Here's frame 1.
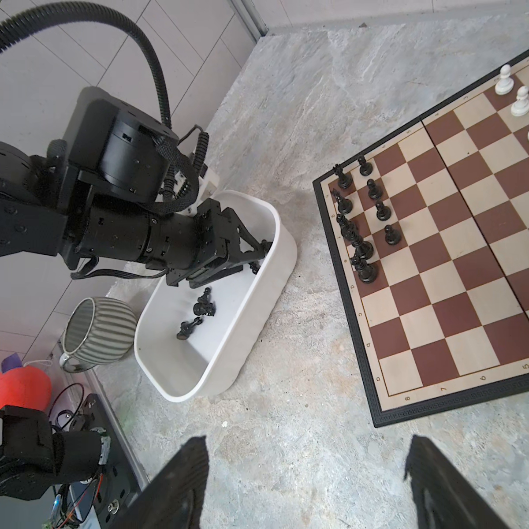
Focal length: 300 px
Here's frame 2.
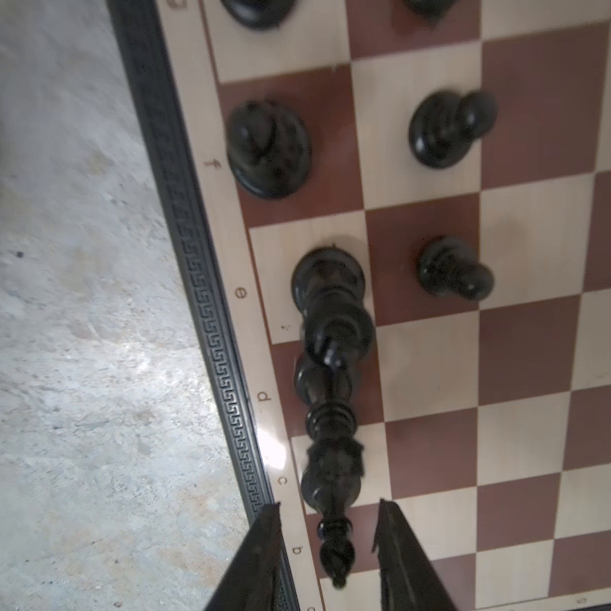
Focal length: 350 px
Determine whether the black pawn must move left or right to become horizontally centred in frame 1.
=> Left.
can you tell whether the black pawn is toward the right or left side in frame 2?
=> Right.
